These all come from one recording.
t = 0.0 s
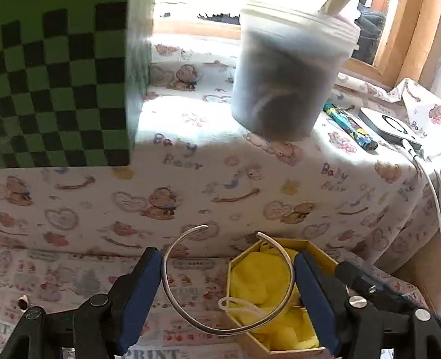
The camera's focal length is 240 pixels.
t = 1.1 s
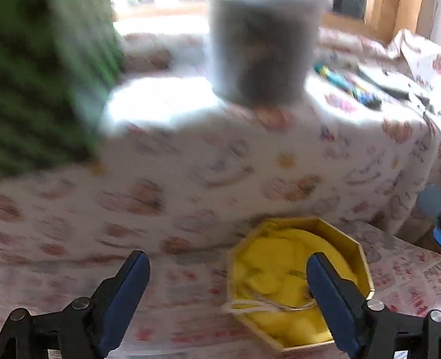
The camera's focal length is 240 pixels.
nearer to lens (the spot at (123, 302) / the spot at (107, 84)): The spot at (123, 302)
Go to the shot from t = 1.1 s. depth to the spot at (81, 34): 9.4 centimetres
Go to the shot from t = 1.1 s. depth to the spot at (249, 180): 18.6 centimetres
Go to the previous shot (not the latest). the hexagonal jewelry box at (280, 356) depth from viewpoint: 15.9 centimetres
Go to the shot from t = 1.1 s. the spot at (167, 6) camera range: 21.2 centimetres
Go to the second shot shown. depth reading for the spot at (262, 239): 21.5 centimetres
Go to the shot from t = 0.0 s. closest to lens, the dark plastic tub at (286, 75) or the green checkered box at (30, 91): The green checkered box
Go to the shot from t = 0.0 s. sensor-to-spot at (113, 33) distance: 8.5 centimetres
